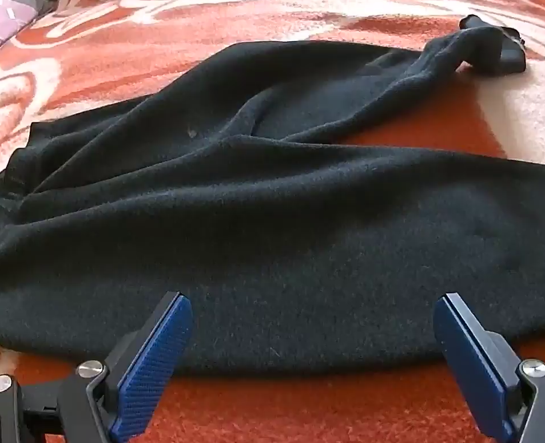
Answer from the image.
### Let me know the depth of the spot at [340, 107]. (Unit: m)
Around 0.277 metres.

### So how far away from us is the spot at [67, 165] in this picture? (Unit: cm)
The depth is 25.1 centimetres.

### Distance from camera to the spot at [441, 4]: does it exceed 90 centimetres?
No.

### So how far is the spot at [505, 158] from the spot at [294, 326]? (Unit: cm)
That's roughly 20.9 centimetres.

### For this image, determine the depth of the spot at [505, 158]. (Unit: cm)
Depth: 22.9 centimetres.

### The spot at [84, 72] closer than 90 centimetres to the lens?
Yes.

